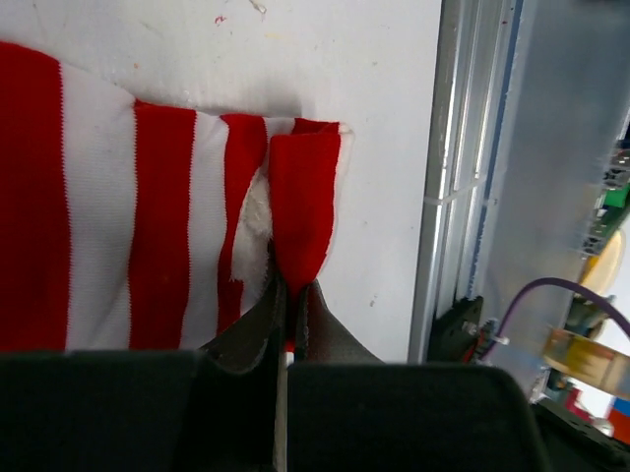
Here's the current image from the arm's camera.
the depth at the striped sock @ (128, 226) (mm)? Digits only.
97
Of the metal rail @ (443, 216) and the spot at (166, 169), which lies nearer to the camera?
spot at (166, 169)
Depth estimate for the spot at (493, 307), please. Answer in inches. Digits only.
15.3
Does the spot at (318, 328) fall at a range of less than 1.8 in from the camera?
no
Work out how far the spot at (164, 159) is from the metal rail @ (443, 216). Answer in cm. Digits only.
19.5
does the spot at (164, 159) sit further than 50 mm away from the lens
yes
